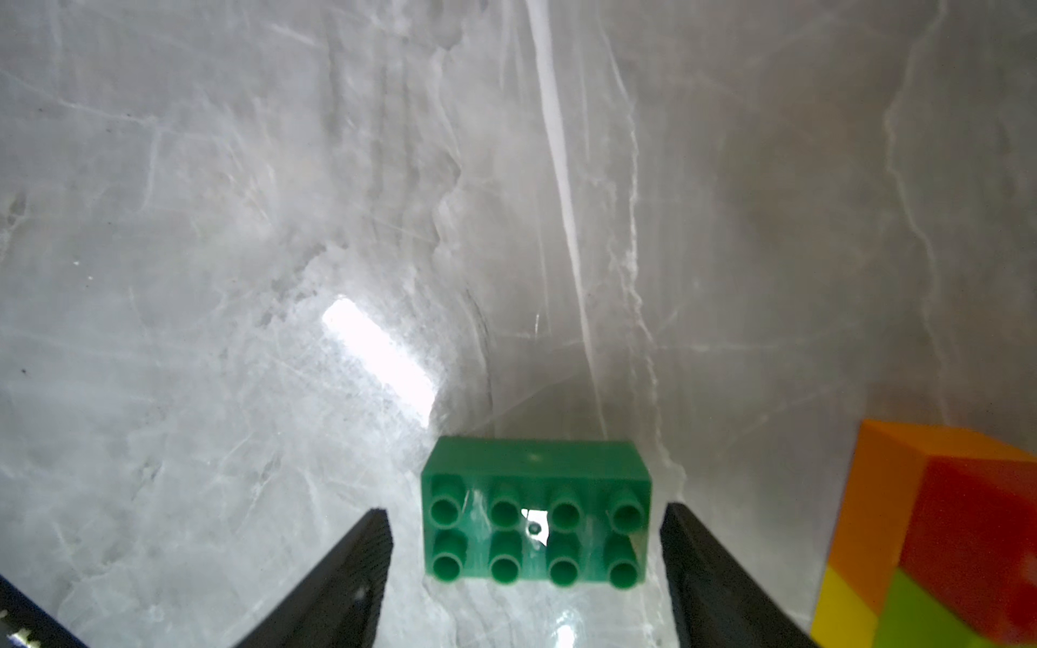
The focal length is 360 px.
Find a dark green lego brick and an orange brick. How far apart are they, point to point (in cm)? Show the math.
Dark green lego brick: at (534, 509), depth ≈ 10.0 cm
Orange brick: at (894, 451), depth ≈ 10.2 cm
Gap in the image plane ≈ 10.2 cm
Depth gap = 10.2 - 10.0 = 0.2 cm
Straight-line distance = √(gap in the image plane² + depth gap²) = √(10.2² + 0.2²) = 10.2 cm
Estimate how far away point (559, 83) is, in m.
0.10
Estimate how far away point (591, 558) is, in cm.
10.1
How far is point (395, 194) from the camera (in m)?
0.11
